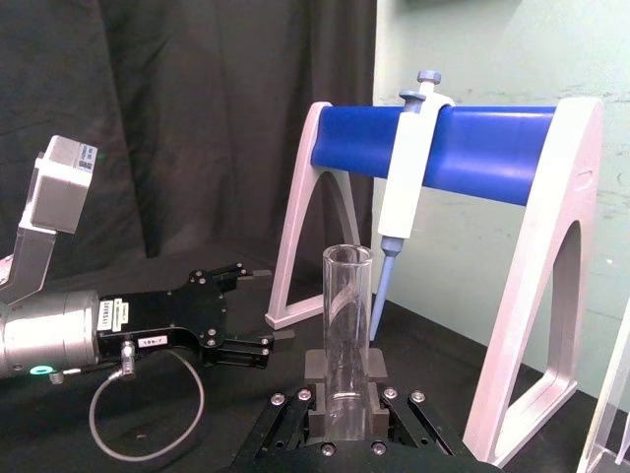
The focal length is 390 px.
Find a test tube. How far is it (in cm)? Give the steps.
Pixel: (338, 334)
Opposite edges: (324, 342), (368, 342)
Span in the image = 368 - 324 = 44 px
Real span ≈ 1.6 cm
Depth = focal length * real span / span in the image = 390 * 1.6 / 44 = 14.2 cm
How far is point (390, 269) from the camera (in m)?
0.343
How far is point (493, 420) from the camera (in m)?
0.275
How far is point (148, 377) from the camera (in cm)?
40.4
